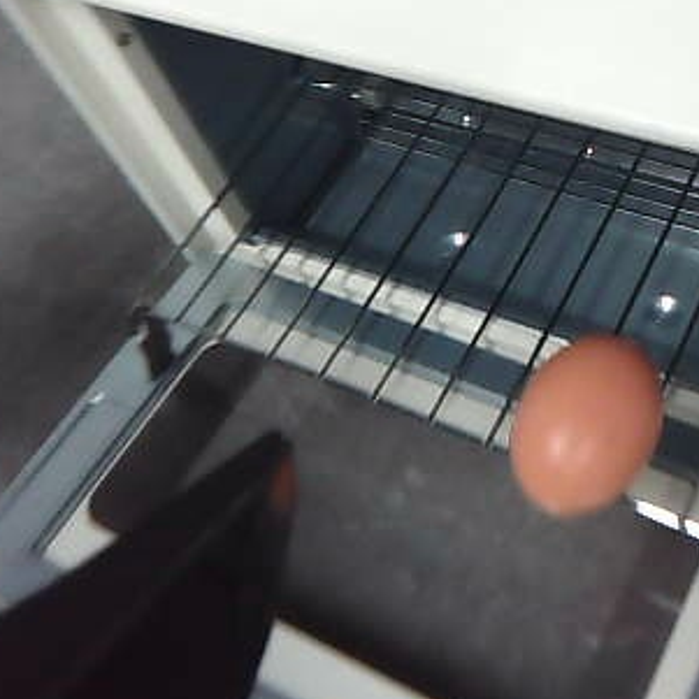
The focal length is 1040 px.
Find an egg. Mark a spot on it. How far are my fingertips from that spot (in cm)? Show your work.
Where the fingertips would meet: pixel (512, 461), depth ≈ 12.3 cm
Egg: pixel (586, 433), depth ≈ 32.4 cm
Ahead = object depth - fingertip depth = 32.4 - 12.3 = 20.1 cm
Right of the fingertips ≈ 2.5 cm
Down from the fingertips ≈ 4.0 cm
Distance = √(ahead² + right² + down²) = √(20.1² + 2.5² + 4.0²) = 20.6 cm
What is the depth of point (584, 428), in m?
0.325
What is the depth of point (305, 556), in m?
0.417
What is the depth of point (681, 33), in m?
0.265
